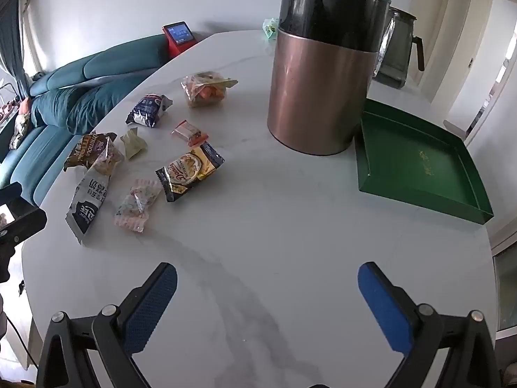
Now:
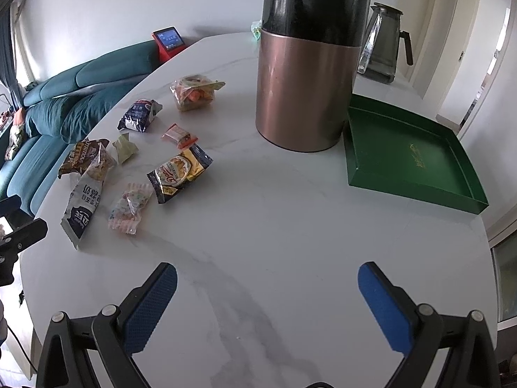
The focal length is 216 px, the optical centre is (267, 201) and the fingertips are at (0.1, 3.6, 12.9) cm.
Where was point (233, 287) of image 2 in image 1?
[239, 289]
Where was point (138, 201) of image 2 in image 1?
[146, 198]
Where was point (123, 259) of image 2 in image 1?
[129, 257]
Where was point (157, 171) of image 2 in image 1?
[166, 168]
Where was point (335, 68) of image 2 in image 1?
[351, 73]
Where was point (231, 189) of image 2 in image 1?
[240, 189]
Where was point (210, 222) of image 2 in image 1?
[219, 223]
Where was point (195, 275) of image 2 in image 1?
[201, 276]
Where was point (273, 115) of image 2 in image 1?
[287, 116]
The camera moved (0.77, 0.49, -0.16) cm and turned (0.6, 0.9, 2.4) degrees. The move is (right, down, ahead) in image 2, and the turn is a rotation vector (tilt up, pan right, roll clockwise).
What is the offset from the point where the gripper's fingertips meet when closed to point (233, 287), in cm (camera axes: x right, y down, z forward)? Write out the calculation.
In image 1: (239, 289)
Lens distortion: small
With the camera's turn undone = (239, 289) rotated by (-0.6, -0.9, -2.4) degrees = (239, 293)
Disparity in x = 239 − 233 = 6 px, too small to triangulate
Depth by eye ≈ 19.7 cm
Right of the camera ≈ -3.3 cm
Down from the camera ≈ 8.4 cm
Offset = (right, down, depth) − fingertips = (-3.3, 8.4, 19.7) − (0.1, 3.6, 12.9) = (-3.4, 4.8, 6.8) cm
Between the fingers? no
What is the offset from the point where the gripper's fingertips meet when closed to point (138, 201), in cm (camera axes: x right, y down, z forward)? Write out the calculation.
In image 1: (146, 198)
Lens distortion: too large to triangulate
Depth by eye ≈ 23.2 cm
Right of the camera ≈ -16.0 cm
Down from the camera ≈ 0.0 cm
Offset = (right, down, depth) − fingertips = (-16.0, 0.0, 23.2) − (0.1, 3.6, 12.9) = (-16.1, -3.6, 10.3) cm
Between the fingers? no
